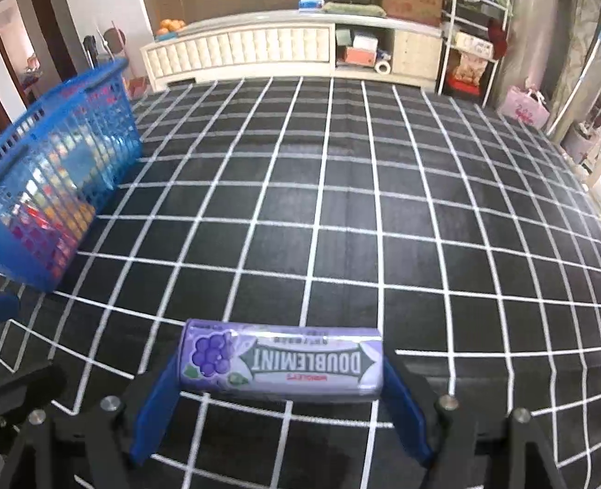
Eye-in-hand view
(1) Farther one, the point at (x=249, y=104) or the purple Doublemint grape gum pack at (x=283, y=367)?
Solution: the point at (x=249, y=104)
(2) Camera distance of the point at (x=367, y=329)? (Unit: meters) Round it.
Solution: 0.11 m
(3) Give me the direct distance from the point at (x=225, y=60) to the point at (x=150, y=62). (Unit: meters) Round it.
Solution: 0.50 m
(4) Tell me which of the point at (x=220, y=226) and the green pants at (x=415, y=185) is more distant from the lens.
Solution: green pants not found
